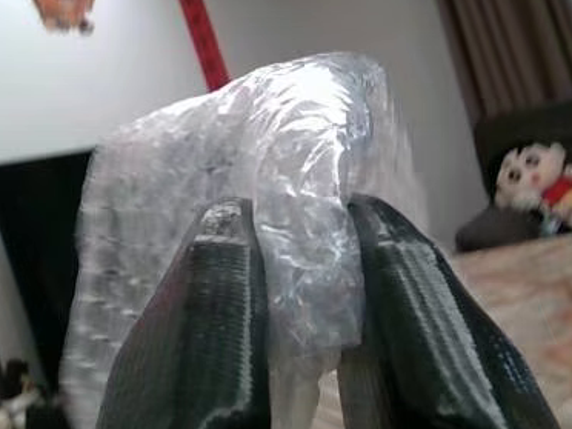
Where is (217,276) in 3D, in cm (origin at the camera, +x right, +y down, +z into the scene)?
(-0.8, 0.7, 6.9)

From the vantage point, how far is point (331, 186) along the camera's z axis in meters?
0.089

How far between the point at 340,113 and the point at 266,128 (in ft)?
0.042

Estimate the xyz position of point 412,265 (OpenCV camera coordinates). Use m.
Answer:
(0.014, 0.006, 0.073)

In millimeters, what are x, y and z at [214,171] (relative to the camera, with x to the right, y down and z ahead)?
(-15, -9, 129)

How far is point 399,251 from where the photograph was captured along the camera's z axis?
7.5cm

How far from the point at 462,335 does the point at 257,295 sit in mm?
22

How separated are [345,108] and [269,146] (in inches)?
0.67

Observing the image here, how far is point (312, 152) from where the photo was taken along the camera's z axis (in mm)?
96

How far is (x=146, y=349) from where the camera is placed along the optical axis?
0.065 metres

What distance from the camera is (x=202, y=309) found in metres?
0.066

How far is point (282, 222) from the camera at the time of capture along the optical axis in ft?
0.279

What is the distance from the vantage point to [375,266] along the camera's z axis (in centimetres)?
7.5

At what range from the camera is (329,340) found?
3.00 inches

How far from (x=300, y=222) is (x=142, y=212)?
2.68 inches

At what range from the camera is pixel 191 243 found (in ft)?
0.247

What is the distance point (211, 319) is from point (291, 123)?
48 mm
